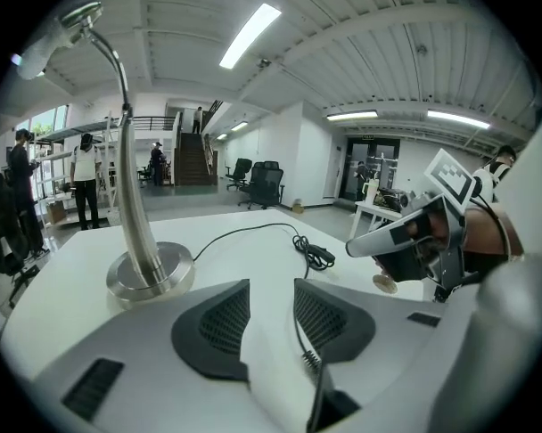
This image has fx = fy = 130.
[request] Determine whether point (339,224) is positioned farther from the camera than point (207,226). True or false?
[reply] true
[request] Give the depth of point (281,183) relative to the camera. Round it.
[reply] 363 centimetres
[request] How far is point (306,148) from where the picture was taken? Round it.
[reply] 317 centimetres
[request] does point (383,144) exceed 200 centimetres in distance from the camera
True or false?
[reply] true
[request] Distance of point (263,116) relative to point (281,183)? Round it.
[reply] 248 centimetres
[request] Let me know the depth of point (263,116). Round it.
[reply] 384 centimetres
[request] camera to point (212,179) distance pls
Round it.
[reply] 475 centimetres
